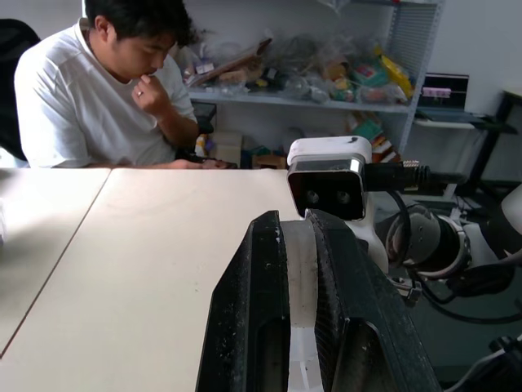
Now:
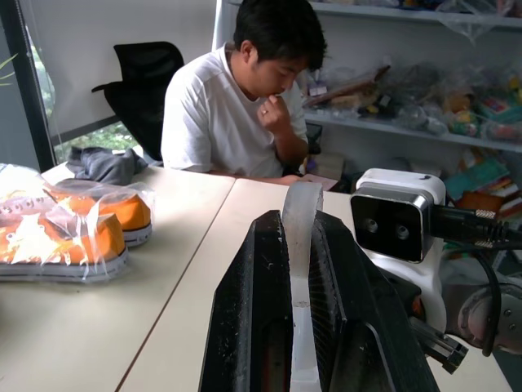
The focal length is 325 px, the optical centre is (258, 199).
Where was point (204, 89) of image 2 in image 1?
[60, 73]
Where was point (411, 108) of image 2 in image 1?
[295, 79]
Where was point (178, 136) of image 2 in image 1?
[40, 130]
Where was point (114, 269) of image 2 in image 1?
out of view
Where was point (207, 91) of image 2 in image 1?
[65, 75]
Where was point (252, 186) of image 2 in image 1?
[130, 175]
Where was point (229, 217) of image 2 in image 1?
[102, 212]
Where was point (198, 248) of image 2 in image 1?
[64, 252]
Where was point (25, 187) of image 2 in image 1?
out of view
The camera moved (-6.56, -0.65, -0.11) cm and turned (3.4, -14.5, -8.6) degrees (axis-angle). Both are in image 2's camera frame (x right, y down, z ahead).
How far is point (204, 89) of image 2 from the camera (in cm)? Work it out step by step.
Same point in image 1: (60, 73)
Lens distortion: small
With the camera's turn undone = (60, 73) rotated by (-3.4, 14.5, 8.6) degrees = (179, 87)
Disparity in x = 179 - 204 = -25 px
Pixels from centre = 179 - 258 = -79 px
Depth = (focal length · move right - pixels from centre · move ahead) / disparity = (325 · (-6.56) - (-79) · (-0.11)) / (-25) = (-2132 - 8.69) / (-25) = -2140.69 / (-25) = 85.6 cm
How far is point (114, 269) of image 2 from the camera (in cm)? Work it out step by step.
Same point in image 1: out of view, so can't triangulate
Depth ≈ 40.1 cm
